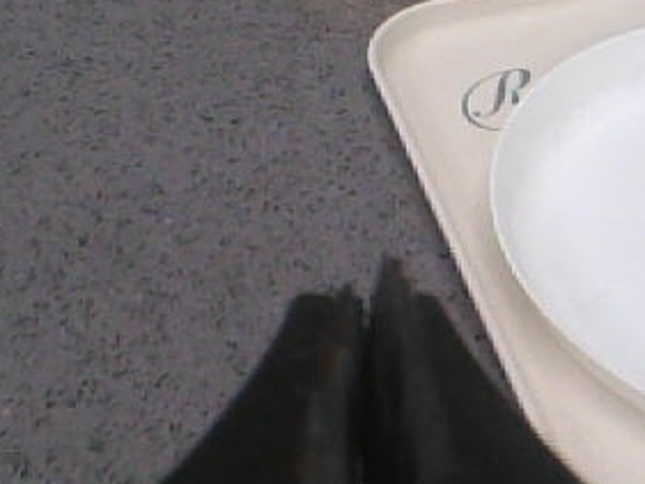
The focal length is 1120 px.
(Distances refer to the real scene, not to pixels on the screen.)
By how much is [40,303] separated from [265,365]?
26.2 centimetres

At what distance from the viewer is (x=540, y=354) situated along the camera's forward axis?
1.053 feet

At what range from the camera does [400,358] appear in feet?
0.342

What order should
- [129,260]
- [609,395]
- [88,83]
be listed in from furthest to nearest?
1. [88,83]
2. [129,260]
3. [609,395]

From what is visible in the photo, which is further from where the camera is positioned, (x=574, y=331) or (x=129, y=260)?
(x=129, y=260)

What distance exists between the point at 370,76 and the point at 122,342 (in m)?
0.146

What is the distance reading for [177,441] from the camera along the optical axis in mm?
314

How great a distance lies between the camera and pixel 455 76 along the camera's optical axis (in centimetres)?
41.5

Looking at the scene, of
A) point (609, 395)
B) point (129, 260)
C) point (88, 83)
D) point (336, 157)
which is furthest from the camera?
point (88, 83)

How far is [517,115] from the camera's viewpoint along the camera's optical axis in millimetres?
364

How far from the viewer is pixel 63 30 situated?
1.512 ft

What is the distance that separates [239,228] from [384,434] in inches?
10.58

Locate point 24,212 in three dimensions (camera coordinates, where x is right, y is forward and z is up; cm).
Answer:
(-10.0, 38.5, 1.0)

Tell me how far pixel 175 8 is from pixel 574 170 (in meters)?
0.190

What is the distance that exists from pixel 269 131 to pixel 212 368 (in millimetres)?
106

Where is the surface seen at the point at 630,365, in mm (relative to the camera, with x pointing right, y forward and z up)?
(85, 314, -34)

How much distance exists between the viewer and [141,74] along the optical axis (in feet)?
1.431

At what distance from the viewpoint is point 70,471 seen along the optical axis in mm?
311

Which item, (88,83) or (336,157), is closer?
(336,157)

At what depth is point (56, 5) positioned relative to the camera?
0.476m

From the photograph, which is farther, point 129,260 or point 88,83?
point 88,83

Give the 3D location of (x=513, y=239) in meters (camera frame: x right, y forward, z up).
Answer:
(0.057, 0.337, 0.001)

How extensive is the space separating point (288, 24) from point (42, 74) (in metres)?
0.098
